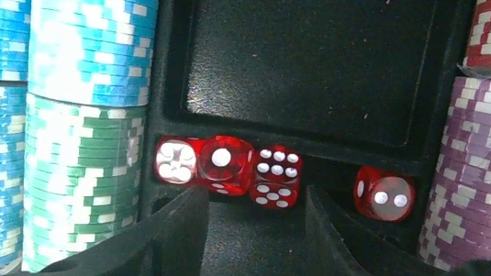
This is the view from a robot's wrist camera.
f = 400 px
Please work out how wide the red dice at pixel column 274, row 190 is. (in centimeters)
It measures about 1.6 cm.
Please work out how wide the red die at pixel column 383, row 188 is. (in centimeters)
It measures about 2.1 cm.
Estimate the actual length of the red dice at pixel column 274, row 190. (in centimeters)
It comes to about 2.4 cm.
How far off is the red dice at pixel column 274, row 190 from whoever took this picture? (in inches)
Estimated at 5.7 in.
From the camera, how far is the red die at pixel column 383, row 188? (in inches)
I'd estimate 5.6 in.
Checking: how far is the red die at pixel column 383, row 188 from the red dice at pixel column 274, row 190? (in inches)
Approximately 1.5 in.
